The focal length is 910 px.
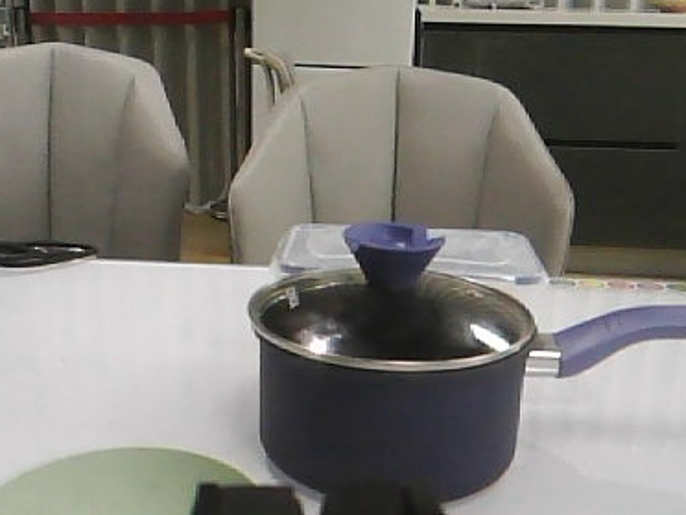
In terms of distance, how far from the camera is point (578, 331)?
551 millimetres

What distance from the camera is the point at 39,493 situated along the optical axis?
0.42 m

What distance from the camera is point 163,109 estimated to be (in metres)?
1.53

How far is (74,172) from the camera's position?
1.54 meters

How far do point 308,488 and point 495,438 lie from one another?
0.11 metres

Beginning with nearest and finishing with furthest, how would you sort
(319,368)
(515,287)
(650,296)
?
(319,368) < (515,287) < (650,296)

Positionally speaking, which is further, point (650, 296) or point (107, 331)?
point (650, 296)

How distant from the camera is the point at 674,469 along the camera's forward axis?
563 millimetres

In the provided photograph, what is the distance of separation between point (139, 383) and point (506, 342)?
0.925 ft

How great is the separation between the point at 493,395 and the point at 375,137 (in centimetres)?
91.1

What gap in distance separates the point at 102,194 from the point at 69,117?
0.14 meters

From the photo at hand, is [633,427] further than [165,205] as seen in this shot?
No

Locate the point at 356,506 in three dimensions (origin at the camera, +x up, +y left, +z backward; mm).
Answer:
(-29, -2, -106)

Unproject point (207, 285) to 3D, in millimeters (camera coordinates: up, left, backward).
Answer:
(-27, 130, -866)

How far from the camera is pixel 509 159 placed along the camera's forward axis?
4.287ft

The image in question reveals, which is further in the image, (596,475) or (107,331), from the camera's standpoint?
(107,331)

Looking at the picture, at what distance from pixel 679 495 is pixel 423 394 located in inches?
6.90

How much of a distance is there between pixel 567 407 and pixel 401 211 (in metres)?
0.76

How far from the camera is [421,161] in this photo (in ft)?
4.49

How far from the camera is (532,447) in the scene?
581mm

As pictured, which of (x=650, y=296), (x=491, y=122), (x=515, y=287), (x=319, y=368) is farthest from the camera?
(x=491, y=122)

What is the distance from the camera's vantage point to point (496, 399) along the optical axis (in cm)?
50.4

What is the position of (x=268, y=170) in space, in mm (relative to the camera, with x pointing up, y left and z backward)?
(123, 106, -1292)
